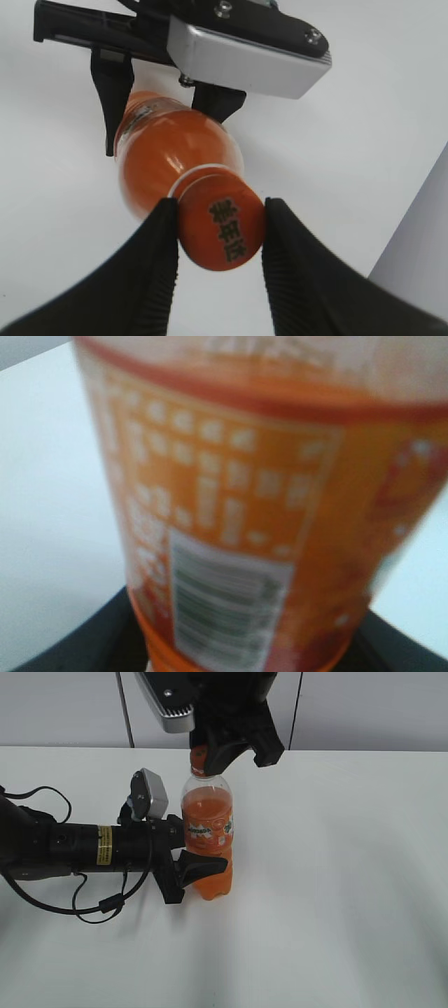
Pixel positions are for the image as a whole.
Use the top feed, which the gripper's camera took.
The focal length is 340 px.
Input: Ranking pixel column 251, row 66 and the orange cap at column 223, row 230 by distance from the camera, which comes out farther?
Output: pixel column 251, row 66
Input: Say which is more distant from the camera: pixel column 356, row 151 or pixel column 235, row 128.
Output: pixel column 356, row 151
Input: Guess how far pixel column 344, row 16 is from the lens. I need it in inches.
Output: around 14.7 in
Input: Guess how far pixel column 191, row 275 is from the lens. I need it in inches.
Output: around 15.1 in
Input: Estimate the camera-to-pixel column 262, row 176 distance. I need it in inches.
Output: around 15.1 in
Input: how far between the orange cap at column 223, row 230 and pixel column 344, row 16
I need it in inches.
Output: around 13.5 in
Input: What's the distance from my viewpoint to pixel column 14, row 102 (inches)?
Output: around 11.5 in
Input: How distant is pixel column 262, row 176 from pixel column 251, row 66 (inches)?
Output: around 9.8 in
